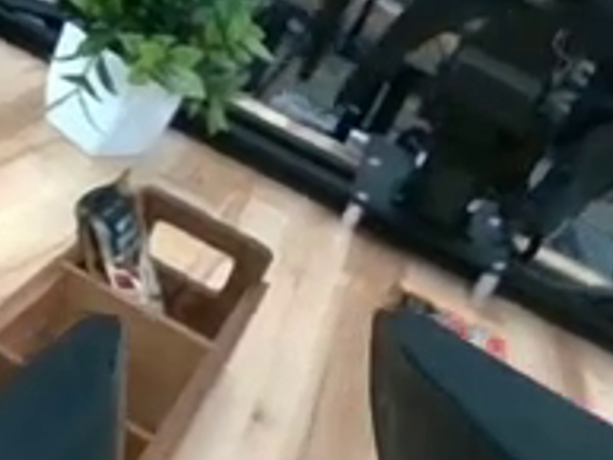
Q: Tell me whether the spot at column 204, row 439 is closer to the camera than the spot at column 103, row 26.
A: yes
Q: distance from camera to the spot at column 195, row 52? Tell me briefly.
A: 61.1 centimetres.
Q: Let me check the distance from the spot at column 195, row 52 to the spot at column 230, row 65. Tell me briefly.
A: ~3.5 centimetres
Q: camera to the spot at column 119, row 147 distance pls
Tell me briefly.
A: 65.6 centimetres or so.
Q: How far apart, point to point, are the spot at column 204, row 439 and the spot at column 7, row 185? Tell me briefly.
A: 20.3 centimetres or so.
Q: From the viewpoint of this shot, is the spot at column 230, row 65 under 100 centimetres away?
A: yes
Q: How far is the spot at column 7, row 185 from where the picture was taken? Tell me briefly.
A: Roughly 55.2 centimetres.
